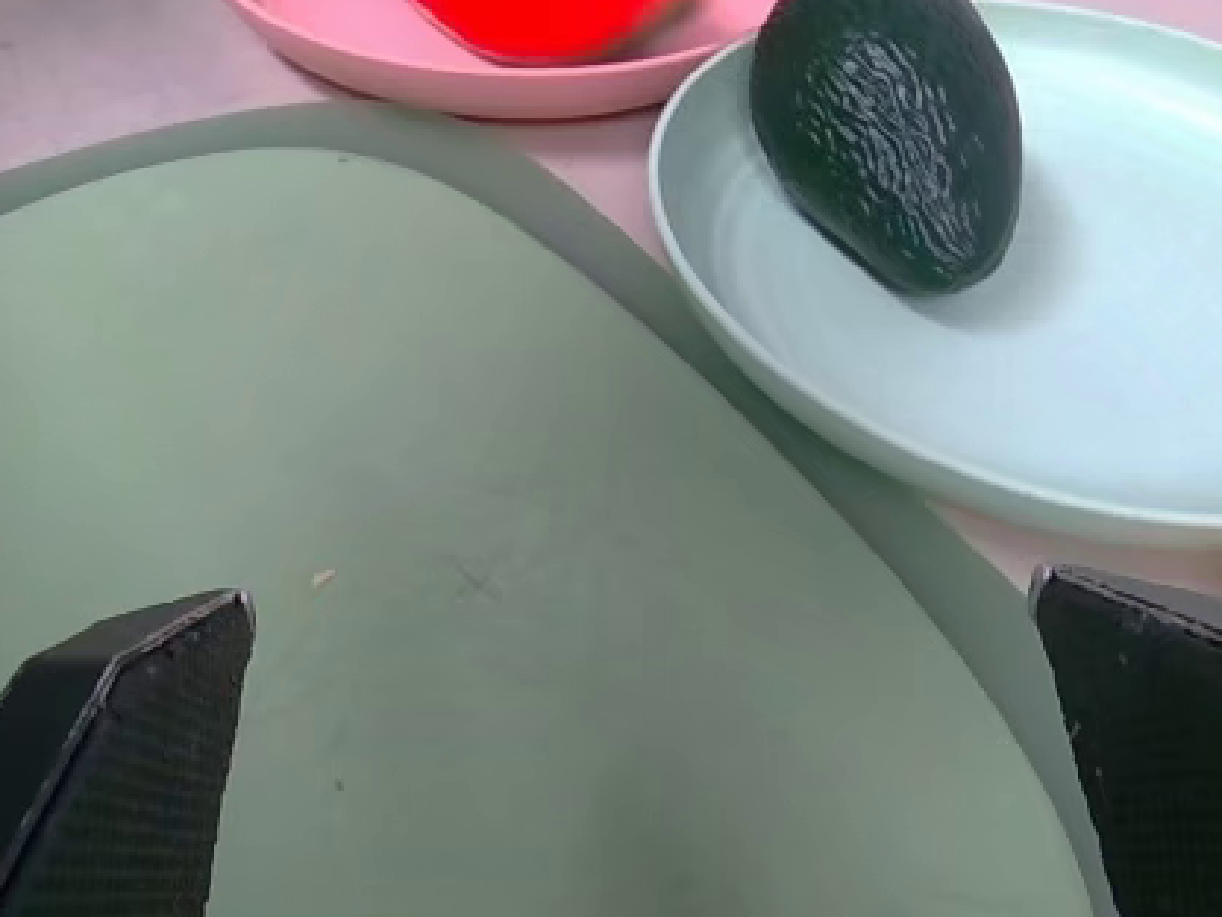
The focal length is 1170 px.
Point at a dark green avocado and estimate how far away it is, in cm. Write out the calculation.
Location: (885, 107)
Edge pixels: (781, 184), (1007, 71)
Apparent span = sqrt((1007 - 781)^2 + (184 - 71)^2) = 253 px
True span: about 5.6 cm
Depth = focal length * true span / apparent span = 1170 * 5.6 / 253 = 25.9 cm
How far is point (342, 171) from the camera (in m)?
0.293
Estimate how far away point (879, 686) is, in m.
0.204
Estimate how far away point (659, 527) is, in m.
0.225
